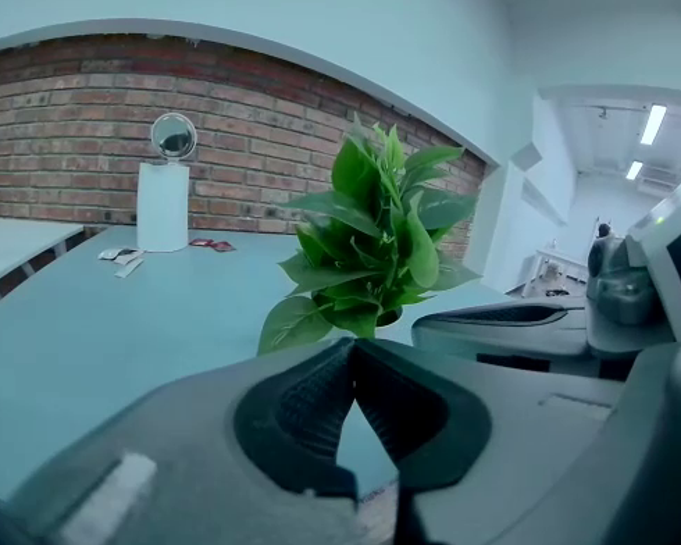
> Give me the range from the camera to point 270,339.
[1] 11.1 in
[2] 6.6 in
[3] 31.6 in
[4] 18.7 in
[2]
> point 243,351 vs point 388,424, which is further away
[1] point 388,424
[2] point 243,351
[2]
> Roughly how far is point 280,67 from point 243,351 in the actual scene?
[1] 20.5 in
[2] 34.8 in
[2]
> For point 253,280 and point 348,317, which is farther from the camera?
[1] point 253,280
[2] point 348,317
[1]
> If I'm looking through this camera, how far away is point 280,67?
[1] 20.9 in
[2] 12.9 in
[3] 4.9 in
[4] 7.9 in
[1]
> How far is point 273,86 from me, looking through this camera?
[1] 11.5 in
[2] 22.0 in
[2]
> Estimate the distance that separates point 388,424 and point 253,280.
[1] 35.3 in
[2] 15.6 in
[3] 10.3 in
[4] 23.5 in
[2]
